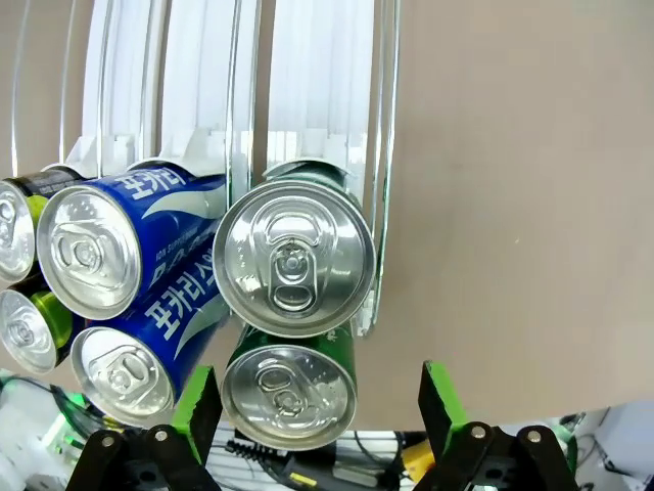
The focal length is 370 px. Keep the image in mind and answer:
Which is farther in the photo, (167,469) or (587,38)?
(587,38)

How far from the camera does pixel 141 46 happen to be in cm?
21.0

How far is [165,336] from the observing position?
0.14 m

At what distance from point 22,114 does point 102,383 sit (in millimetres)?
267

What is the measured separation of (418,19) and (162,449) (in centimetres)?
26.6

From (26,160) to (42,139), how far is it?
2.9 centimetres

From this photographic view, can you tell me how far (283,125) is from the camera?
0.745 feet

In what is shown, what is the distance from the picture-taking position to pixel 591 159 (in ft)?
0.77

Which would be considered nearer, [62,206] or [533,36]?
[62,206]

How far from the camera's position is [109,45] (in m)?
0.21

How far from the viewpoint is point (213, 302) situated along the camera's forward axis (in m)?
0.19

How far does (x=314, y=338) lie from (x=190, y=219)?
80 mm

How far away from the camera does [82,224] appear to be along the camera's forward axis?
0.370 feet

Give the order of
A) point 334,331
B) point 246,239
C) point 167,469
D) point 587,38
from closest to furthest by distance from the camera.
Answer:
1. point 167,469
2. point 246,239
3. point 334,331
4. point 587,38

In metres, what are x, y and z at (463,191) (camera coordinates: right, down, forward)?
(0.094, -0.044, 0.246)

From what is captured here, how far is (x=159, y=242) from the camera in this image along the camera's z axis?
129 millimetres

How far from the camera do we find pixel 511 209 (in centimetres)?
24.9

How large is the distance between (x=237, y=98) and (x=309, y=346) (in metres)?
0.17

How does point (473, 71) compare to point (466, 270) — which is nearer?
point (473, 71)

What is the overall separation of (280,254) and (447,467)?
76 mm

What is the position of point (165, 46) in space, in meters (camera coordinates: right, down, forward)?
(-0.113, -0.144, 0.211)

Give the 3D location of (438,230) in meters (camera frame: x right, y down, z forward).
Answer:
(0.078, -0.017, 0.254)

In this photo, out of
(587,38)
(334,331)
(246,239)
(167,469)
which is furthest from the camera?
(587,38)
